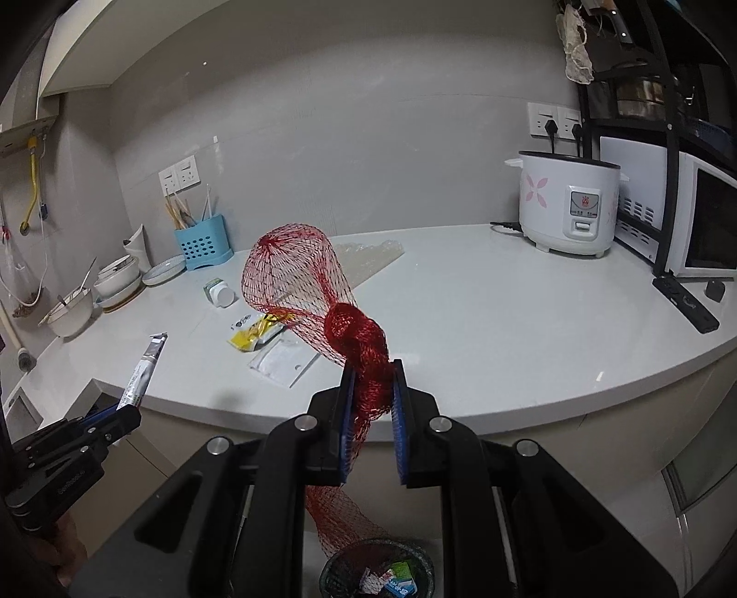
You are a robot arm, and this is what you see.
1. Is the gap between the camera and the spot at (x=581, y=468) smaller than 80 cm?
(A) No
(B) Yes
(B) Yes
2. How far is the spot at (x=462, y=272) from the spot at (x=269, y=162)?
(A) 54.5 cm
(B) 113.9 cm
(A) 54.5 cm
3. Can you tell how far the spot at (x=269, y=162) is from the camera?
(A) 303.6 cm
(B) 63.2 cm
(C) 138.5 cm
(B) 63.2 cm
